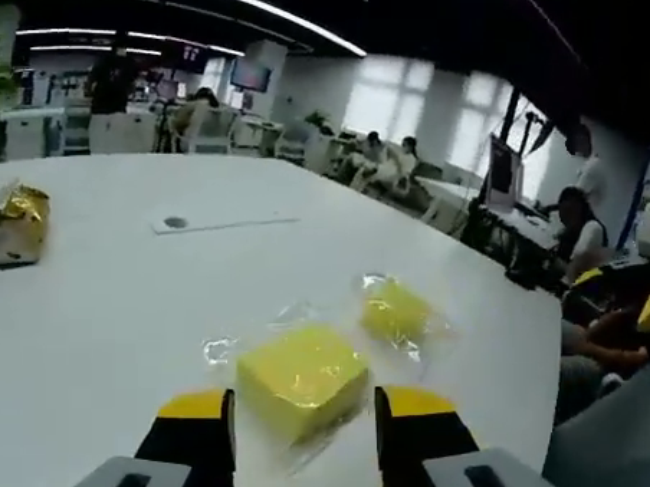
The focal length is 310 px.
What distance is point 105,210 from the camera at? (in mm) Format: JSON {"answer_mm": 436}
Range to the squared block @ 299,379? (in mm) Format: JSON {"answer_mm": 203}
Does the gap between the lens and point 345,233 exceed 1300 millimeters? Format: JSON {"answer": false}
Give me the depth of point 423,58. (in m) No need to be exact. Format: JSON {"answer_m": 4.49}
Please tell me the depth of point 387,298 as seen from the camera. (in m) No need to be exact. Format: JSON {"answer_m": 0.35}
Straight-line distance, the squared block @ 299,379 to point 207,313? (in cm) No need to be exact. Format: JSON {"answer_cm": 14}
